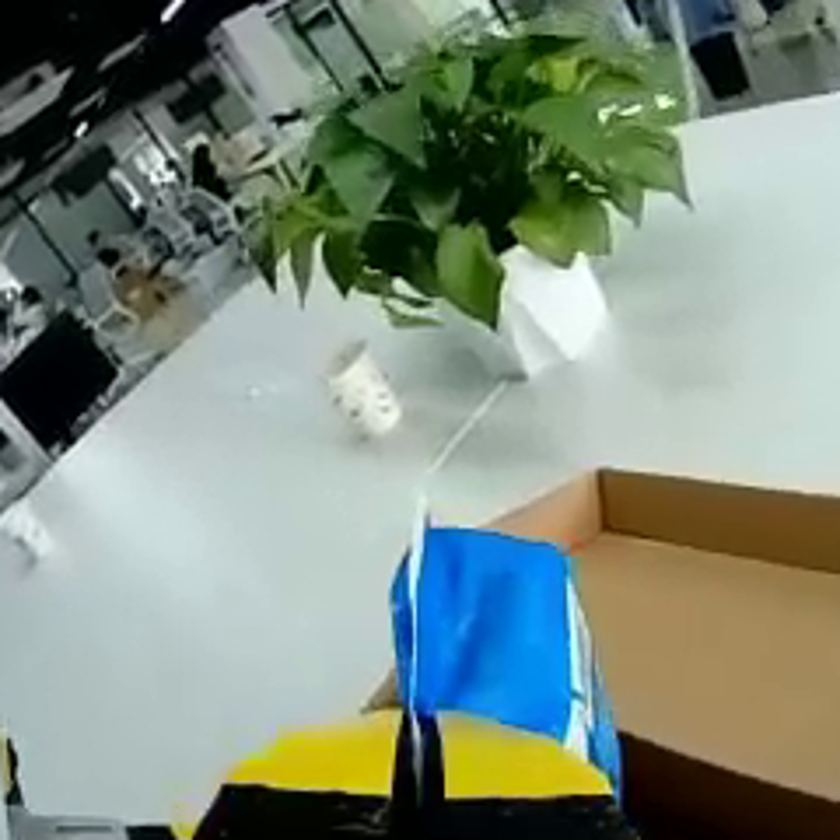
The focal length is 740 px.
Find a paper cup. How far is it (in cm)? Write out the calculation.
Pixel: (362, 390)
Opposite edges: (339, 357), (384, 432)
Size in pixels = √((384 - 339)² + (432 - 357)²) = 87 px
Actual size ≈ 9.1 cm
Distance from the camera = focal length · actual size / size in pixels = 740 · 9.1 / 87 = 77.4 cm
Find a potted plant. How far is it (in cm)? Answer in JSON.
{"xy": [463, 183], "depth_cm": 56.2}
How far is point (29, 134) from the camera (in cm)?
533.0
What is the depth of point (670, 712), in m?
0.250
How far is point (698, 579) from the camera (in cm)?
35.3
